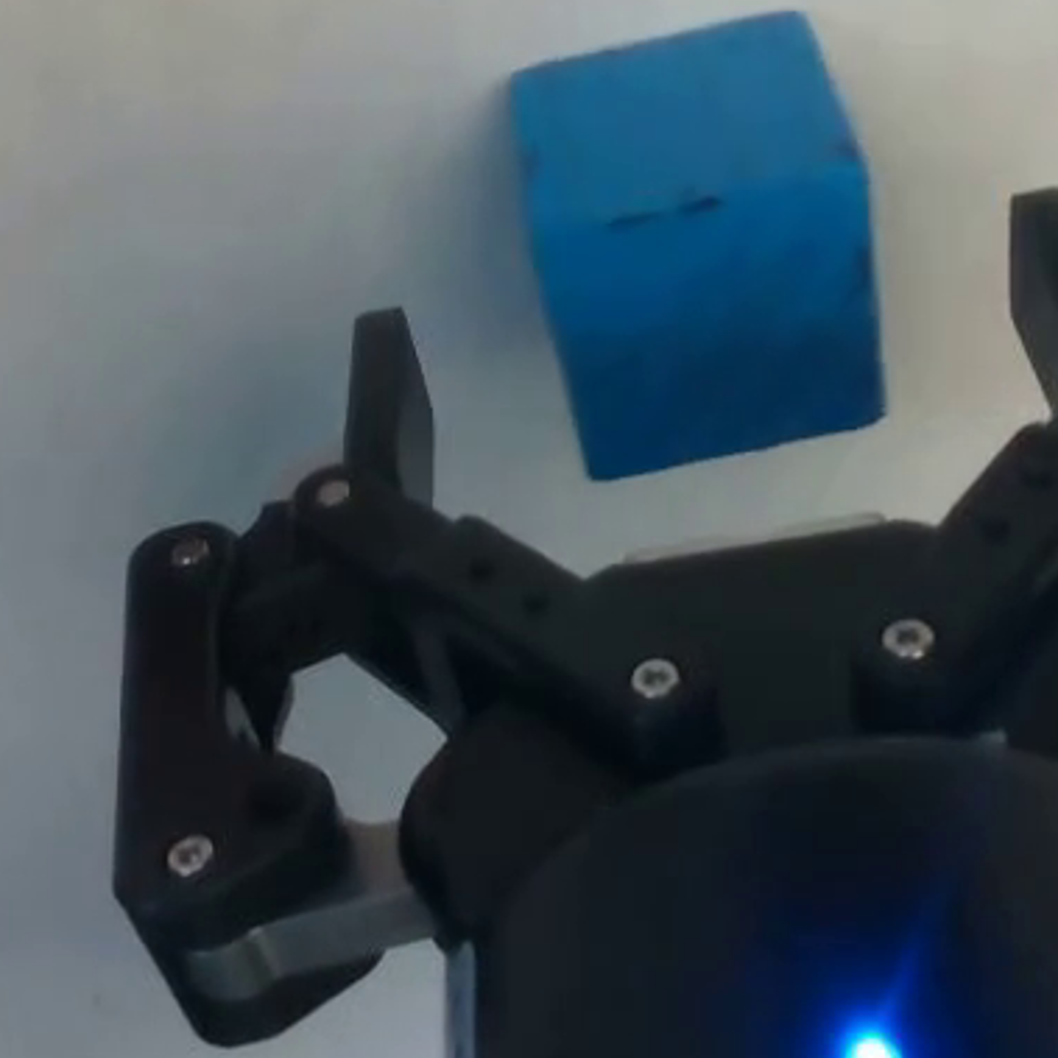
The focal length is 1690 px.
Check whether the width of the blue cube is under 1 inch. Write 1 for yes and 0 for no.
0
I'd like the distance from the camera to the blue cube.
~9.5 inches
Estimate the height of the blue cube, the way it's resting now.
~2.0 inches
